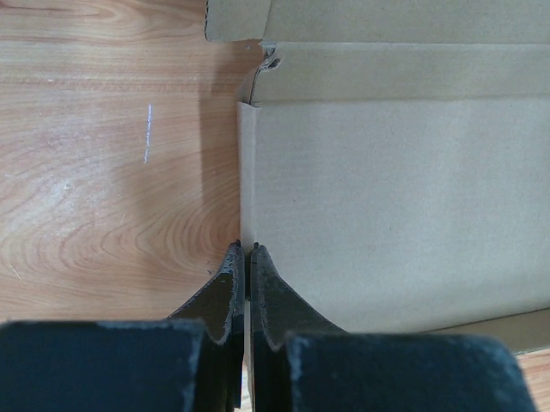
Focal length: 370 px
farther item, point 498,99 vs point 325,54	point 498,99
point 48,167/point 285,208 farther from lens	point 285,208
point 462,211 distance to camera (cm)	20
point 516,335 vs point 292,79 nearer	point 292,79
d(point 292,79, point 48,167) (cm)	10
